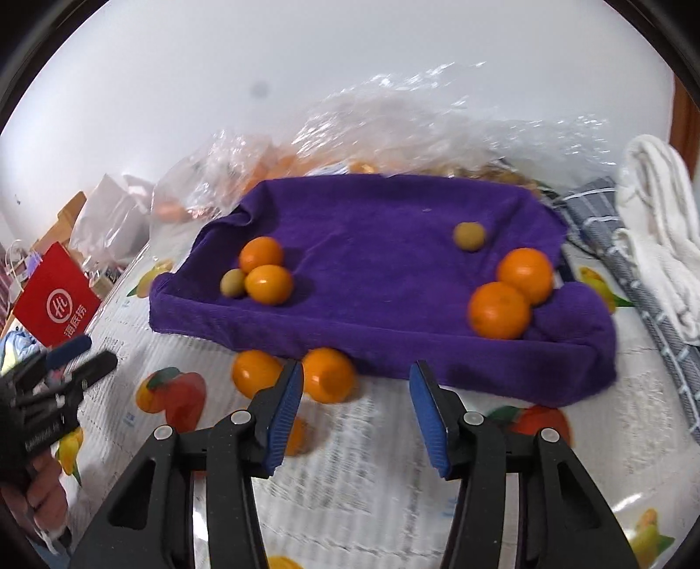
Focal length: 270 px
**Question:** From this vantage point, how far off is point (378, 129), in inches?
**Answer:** 11.7

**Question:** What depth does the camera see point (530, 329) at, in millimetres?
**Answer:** 157

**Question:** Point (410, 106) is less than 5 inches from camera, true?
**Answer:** nope

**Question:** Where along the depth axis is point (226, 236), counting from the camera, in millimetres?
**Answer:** 253

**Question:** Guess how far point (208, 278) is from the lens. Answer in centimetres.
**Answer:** 22.8

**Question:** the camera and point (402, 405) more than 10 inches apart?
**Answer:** nope

